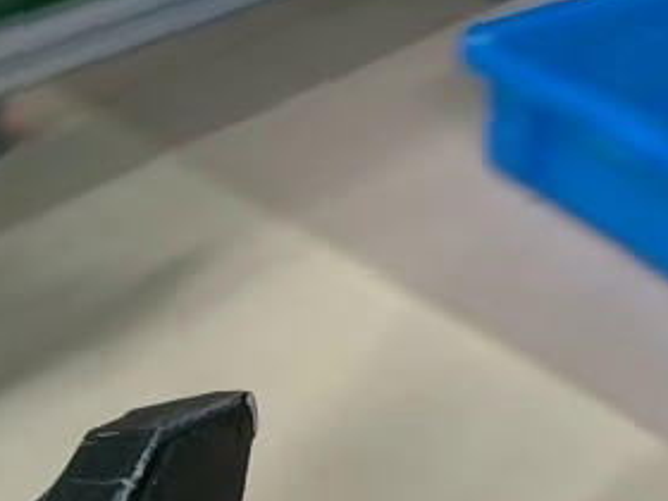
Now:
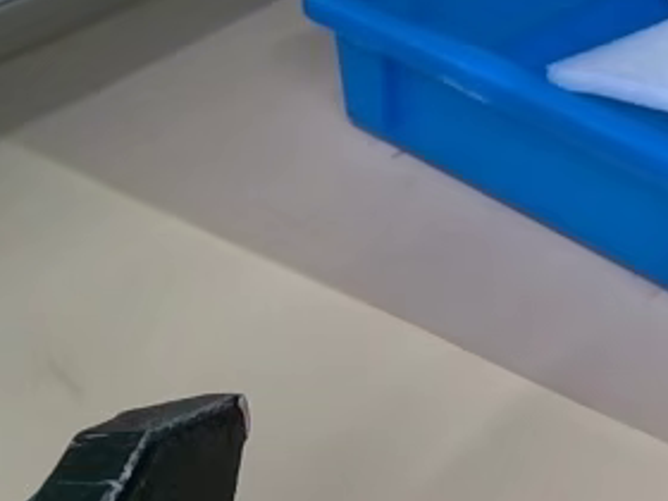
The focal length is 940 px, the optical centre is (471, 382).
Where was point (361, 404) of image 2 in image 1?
[491, 444]
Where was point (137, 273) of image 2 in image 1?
[282, 296]
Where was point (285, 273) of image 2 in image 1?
[422, 309]
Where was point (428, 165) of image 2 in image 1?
[562, 215]
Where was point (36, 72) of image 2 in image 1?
[193, 95]
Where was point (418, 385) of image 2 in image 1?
[547, 431]
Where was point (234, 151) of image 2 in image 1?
[377, 186]
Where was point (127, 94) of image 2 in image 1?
[277, 122]
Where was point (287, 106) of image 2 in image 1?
[428, 146]
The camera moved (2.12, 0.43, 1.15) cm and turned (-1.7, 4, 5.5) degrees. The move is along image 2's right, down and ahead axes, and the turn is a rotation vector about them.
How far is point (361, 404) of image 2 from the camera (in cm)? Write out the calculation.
In image 1: (491, 444)
Lens distortion: small
Without the rotation = (491, 444) rotated by (1.7, -4, -5.5) degrees = (430, 417)
Shift in x = 430 - 361 = 69 px
Pixels from centre = 430 - 471 = -41 px
Depth = (focal length * move right - pixels from centre * move ahead) / shift = (940 * 2.12 - (-41) * 1.15) / 69 = (1992.8 - (-47.15)) / 69 = 2039.95 / 69 = 29.6 cm
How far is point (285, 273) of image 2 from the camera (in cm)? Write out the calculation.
In image 1: (422, 309)
Lens distortion: small
Without the rotation = (422, 309) rotated by (1.7, -4, -5.5) degrees = (348, 289)
Shift in x = 348 - 285 = 63 px
Pixels from centre = 348 - 471 = -123 px
Depth = (focal length * move right - pixels from centre * move ahead) / shift = (940 * 2.12 - (-123) * 1.15) / 63 = (1992.8 - (-141.45)) / 63 = 2134.25 / 63 = 33.9 cm
